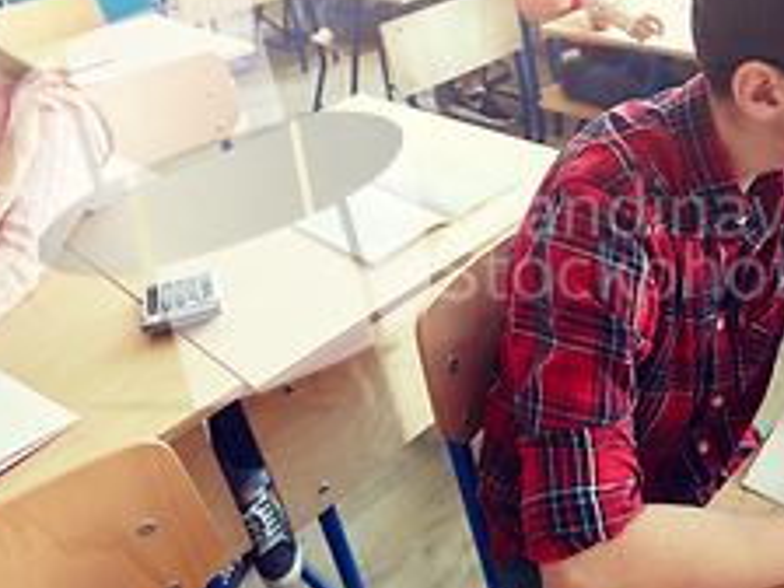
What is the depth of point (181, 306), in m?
1.20
